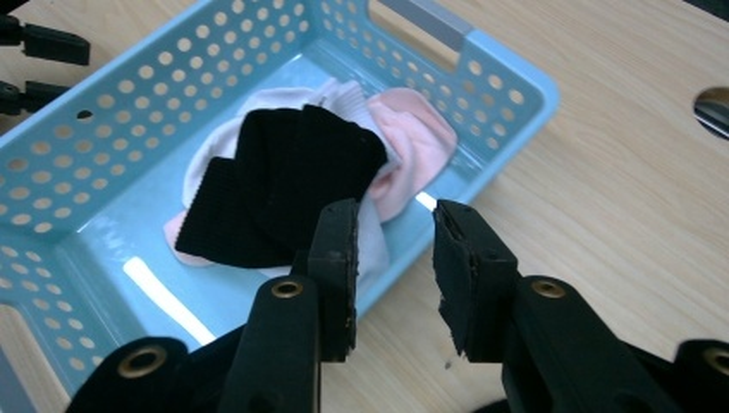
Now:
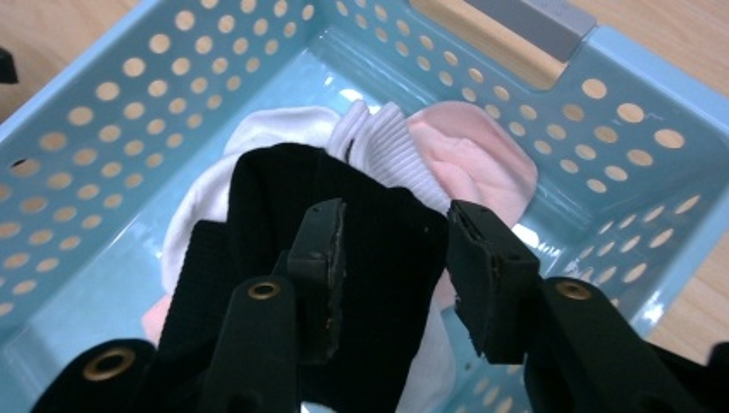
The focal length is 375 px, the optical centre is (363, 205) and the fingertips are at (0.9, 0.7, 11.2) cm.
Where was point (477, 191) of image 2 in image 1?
[412, 147]
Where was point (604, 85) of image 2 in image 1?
[479, 64]
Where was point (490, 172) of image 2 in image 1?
[422, 134]
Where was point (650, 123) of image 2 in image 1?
[505, 86]
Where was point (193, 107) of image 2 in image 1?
[217, 81]
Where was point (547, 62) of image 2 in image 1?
[450, 54]
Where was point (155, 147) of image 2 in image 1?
[187, 106]
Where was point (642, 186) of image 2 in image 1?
[513, 136]
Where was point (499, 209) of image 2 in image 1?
[429, 160]
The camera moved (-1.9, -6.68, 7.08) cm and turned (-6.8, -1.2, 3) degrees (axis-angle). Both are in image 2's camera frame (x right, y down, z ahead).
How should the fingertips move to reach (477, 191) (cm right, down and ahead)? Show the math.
In image 1: (412, 147)
Lens distortion: small
Corrected for the turn = (412, 147) rotated by (6.8, 1.2, -3) degrees = (417, 97)
Disparity in y = 97 − 191 = -94 px
Pixels from centre = 97 − 205 = -108 px
Depth = (focal length × move down − pixels from centre × move ahead) ÷ disparity = (375 × (-6.68) − (-108) × 7.08) ÷ (-94) = (-2505 − (-764.64)) ÷ (-94) = -1740.36 ÷ (-94) = 18.5 cm
Right of the camera = (x − centre x) × depth ÷ focal length = (477 − 363) × 18.5 ÷ 375 = 5.6 cm
Down from the camera = (y − centre y) × depth ÷ focal length = (191 − 205) × 18.5 ÷ 375 = -0.7 cm
Offset = (right, down, depth) − fingertips = (5.6, -0.7, 18.5) − (0.9, 0.7, 11.2) = (4.7, -1.4, 7.3) cm
Between the fingers? no
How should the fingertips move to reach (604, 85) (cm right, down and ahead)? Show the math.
In image 1: (479, 64)
Lens distortion: small
Corrected for the turn = (479, 64) rotated by (6.8, 1.2, -3) degrees = (485, 3)
Disparity in x = 485 − 604 = -119 px
Pixels from centre = 485 − 363 = 122 px
Depth = (focal length × move right − pixels from centre × move ahead) ÷ disparity = (375 × (-1.9) − 122 × 7.08) ÷ (-119) = (-712.5 − 863.76) ÷ (-119) = -1576.26 ÷ (-119) = 13.2 cm
Right of the camera = (x − centre x) × depth ÷ focal length = (604 − 363) × 13.2 ÷ 375 = 8.5 cm
Down from the camera = (y − centre y) × depth ÷ focal length = (85 − 205) × 13.2 ÷ 375 = -4.2 cm
Offset = (right, down, depth) − fingertips = (8.5, -4.2, 13.2) − (0.9, 0.7, 11.2) = (7.6, -4.9, 2.0) cm
Between the fingers? no
